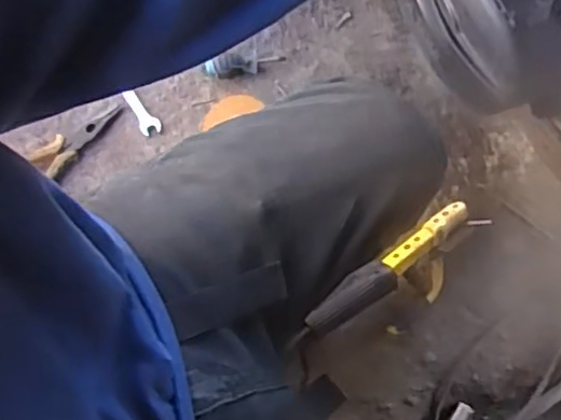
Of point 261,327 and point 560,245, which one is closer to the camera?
point 261,327

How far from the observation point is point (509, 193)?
2.863ft

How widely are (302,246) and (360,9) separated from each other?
0.470 metres

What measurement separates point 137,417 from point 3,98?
0.937 feet

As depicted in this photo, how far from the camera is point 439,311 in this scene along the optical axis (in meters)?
0.836

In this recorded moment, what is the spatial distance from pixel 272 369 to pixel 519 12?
1.121 ft

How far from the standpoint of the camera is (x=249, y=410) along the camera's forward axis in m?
0.531

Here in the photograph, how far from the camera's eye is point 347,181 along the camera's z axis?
0.538m

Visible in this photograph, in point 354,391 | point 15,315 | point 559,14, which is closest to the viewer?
point 15,315

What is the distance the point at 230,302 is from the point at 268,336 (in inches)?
1.82

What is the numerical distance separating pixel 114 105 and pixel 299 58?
0.798ft

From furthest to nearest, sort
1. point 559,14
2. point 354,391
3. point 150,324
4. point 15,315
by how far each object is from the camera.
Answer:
point 354,391, point 559,14, point 150,324, point 15,315

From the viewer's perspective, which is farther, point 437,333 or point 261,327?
point 437,333

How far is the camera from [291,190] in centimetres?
53.4

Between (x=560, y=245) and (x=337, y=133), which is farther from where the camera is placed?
(x=560, y=245)

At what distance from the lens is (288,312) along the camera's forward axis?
0.561 metres

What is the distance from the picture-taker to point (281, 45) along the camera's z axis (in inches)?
34.76

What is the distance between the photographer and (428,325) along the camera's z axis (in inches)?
32.85

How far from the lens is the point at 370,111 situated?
21.85 inches

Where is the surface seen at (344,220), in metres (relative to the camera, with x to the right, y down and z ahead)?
(0.051, 0.008, 0.547)

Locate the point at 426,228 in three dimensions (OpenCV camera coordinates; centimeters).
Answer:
(17.4, 2.2, 81.7)

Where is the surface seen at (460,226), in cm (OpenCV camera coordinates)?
(21.8, 2.0, 83.3)

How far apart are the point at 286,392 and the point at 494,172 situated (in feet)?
1.506
